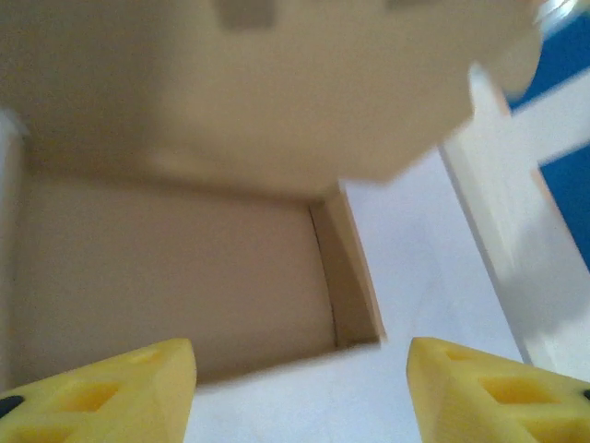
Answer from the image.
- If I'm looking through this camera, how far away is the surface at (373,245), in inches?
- About 18.4 inches from the camera.
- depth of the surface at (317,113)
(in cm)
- 27.3 centimetres.
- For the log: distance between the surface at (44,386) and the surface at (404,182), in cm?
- I'd say 56.9 centimetres.
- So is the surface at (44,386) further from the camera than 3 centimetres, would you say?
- Yes
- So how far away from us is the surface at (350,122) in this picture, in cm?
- Approximately 29.1 centimetres.
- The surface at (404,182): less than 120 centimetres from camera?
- Yes
